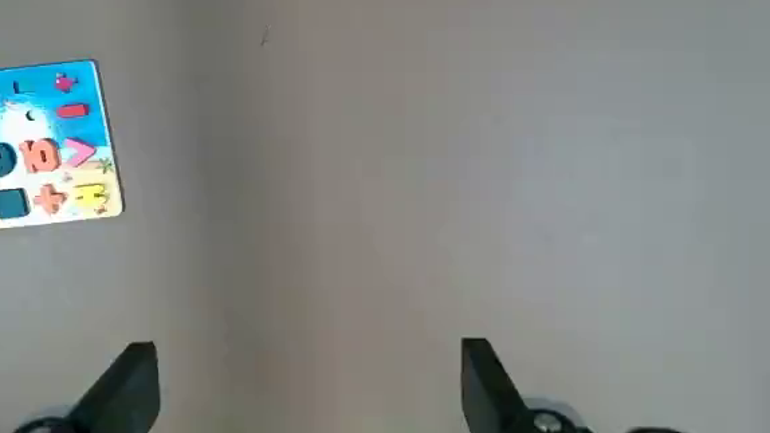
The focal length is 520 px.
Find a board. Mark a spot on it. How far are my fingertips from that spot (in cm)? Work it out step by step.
Where the fingertips would meet: at (314, 342), depth: about 15.6 cm
Board: at (11, 144), depth: about 58.4 cm
Forward = object depth - fingertip depth = 58.4 - 15.6 = 42.8 cm
Right of the fingertips: about -36.7 cm
Down from the fingertips: about -7.3 cm
Distance = sqrt(forward^2 + right^2 + down^2) = sqrt(42.8^2 + (-36.7)^2 + (-7.3)^2) = 56.9 cm
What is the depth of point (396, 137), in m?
0.585
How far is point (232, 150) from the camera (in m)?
0.589
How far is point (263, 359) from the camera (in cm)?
63.8
